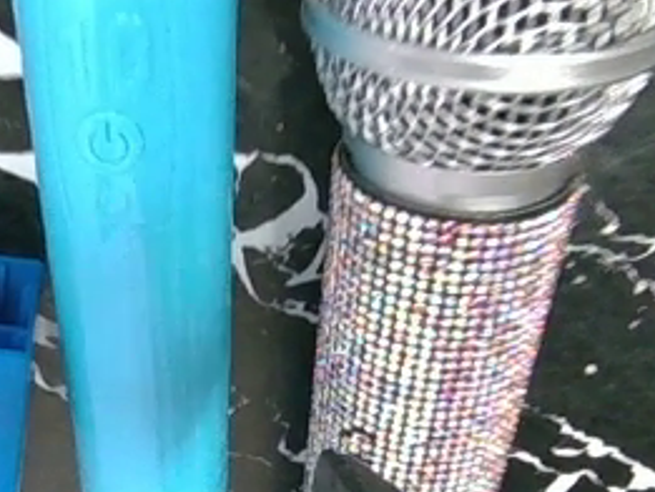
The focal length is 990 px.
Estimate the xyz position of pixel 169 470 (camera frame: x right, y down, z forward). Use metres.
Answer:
(-0.030, 0.043, 0.186)

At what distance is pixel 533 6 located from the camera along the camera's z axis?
13.1 cm

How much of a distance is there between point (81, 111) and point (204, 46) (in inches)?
0.79

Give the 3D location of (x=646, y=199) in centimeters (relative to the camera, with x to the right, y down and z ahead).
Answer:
(6.1, -0.8, 20.9)

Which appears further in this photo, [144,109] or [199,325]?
[199,325]

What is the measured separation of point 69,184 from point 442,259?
2.32 inches

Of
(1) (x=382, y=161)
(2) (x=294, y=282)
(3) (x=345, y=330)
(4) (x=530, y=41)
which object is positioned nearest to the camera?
(4) (x=530, y=41)

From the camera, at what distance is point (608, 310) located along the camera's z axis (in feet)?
0.73

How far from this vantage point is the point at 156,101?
0.474 ft

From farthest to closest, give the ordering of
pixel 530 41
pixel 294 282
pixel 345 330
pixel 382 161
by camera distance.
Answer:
1. pixel 294 282
2. pixel 345 330
3. pixel 382 161
4. pixel 530 41

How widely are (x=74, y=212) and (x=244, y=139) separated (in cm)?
4.3

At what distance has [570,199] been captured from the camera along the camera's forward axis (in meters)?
0.16

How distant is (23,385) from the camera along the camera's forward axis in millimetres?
170

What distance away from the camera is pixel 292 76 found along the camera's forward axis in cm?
18.3

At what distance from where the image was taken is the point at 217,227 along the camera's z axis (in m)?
0.17

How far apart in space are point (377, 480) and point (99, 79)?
6.8 cm

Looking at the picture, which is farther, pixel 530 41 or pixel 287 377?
pixel 287 377

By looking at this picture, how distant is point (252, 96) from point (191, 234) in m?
0.03

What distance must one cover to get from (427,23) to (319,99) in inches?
2.18

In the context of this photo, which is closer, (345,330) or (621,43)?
(621,43)

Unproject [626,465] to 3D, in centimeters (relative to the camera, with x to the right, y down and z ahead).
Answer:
(7.1, 5.3, 24.9)

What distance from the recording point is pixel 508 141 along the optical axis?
14.1cm

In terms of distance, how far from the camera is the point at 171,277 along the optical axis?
0.17m
